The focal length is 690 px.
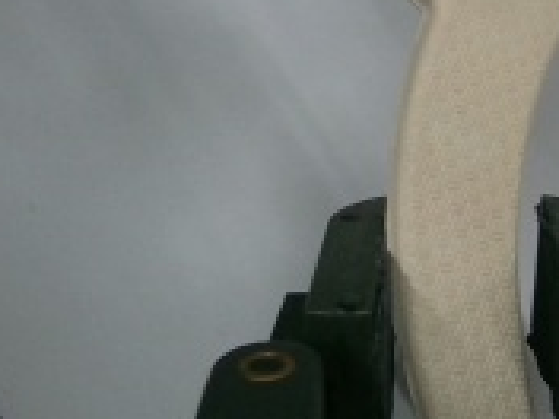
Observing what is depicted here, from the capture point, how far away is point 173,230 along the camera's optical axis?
12.7cm

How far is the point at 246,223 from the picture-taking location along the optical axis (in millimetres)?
126

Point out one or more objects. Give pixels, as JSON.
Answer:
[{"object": "hanger", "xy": [484, 150]}]

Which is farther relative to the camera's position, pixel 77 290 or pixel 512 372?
pixel 77 290

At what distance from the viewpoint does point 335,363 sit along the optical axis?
68mm

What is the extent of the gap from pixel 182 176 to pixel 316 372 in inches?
2.93

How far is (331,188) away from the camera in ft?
0.42

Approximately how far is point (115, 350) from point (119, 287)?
0.01 meters

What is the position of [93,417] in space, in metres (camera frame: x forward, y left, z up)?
(0.114, 0.028, -0.032)

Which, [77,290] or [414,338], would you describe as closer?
[414,338]

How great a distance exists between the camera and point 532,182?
0.12m

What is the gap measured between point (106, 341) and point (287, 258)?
0.03 metres

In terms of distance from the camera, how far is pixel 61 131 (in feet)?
0.46

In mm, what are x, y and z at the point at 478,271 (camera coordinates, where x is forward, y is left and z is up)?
(77, -23, -7)

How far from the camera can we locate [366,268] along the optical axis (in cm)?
7.5

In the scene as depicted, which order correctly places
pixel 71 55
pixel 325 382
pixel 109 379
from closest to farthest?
pixel 325 382
pixel 109 379
pixel 71 55

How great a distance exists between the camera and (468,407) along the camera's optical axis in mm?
76

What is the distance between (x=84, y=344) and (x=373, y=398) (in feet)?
0.21
